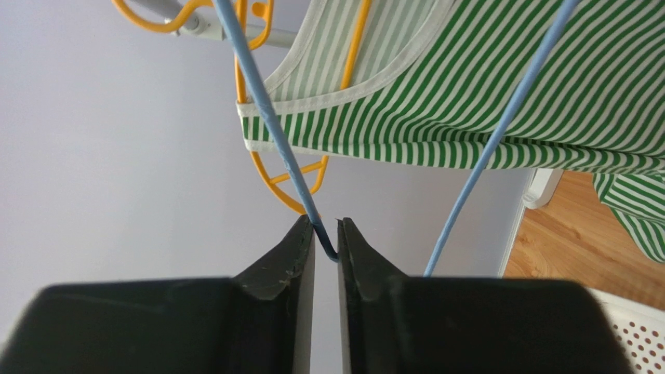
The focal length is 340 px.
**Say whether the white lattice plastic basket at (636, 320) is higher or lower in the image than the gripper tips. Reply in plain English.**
The white lattice plastic basket at (636, 320) is lower in the image.

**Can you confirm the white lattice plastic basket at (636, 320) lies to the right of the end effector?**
Yes.

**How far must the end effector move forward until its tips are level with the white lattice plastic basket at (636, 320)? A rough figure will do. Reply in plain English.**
The along-axis distance from the fingertips to the white lattice plastic basket at (636, 320) works out to 4 cm.

